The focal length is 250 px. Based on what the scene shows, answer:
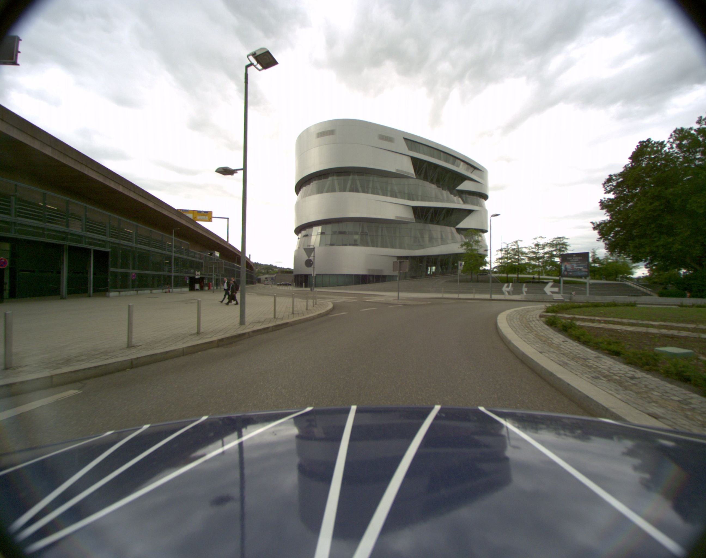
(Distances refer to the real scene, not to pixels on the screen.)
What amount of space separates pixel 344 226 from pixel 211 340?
6567 centimetres

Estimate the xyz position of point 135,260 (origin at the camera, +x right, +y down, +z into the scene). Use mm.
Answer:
(-21717, -2145, 24575)

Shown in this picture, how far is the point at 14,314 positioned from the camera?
37.0ft

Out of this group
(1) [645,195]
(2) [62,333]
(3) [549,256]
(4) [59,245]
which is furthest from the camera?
(3) [549,256]

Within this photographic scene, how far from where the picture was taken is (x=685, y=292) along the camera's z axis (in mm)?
31067

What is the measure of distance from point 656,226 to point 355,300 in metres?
41.1

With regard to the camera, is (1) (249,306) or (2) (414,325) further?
(1) (249,306)

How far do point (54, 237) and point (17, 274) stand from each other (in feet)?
27.7

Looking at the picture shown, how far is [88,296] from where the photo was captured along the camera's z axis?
70.3ft

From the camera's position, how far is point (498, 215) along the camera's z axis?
24126mm

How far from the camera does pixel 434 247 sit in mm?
79037

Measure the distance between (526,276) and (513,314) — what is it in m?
70.7

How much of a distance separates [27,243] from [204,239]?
34.7 m

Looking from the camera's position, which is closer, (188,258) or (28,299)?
(28,299)

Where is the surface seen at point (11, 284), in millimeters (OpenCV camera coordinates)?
(-24559, 227, 17736)

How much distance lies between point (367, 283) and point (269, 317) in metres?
57.3

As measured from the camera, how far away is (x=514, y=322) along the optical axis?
325 inches

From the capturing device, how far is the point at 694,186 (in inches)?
1138

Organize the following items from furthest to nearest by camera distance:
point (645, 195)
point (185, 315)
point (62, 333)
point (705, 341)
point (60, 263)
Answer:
point (645, 195) → point (60, 263) → point (185, 315) → point (62, 333) → point (705, 341)

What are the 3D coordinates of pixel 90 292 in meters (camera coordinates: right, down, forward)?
(-22.27, 0.89, 20.95)

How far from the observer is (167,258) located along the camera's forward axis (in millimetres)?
30620

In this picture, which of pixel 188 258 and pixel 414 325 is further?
pixel 188 258

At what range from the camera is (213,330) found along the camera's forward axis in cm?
785
